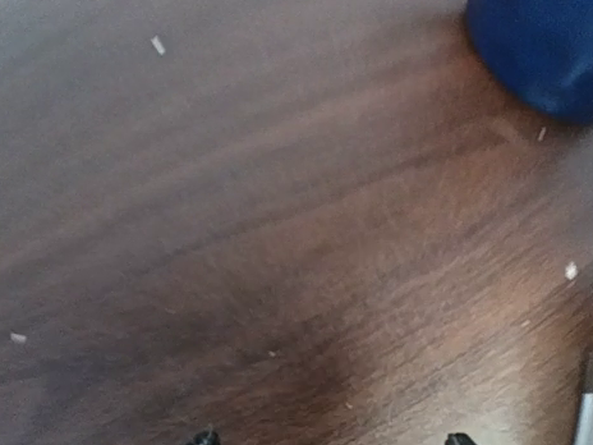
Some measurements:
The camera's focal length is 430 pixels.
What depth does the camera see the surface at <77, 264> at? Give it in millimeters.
The surface at <77, 264> sits about 135 mm away.

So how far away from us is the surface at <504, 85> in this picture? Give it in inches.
Close to 5.7 in.

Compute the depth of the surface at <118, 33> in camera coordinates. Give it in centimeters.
The depth is 15.9 cm.

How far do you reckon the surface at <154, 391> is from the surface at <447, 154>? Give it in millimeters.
About 126 mm apart.

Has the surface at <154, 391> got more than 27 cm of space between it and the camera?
nope

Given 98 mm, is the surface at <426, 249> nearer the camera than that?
nope

